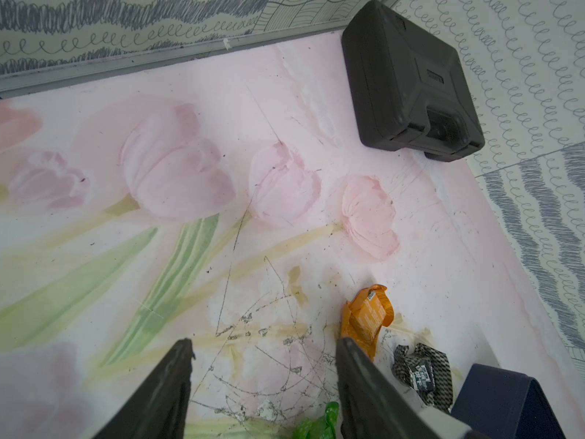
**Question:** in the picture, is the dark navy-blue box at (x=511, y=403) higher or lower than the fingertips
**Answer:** Lower.

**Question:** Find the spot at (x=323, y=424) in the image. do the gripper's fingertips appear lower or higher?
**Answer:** Higher.

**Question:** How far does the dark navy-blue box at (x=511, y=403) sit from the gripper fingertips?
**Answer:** 15.0 inches.

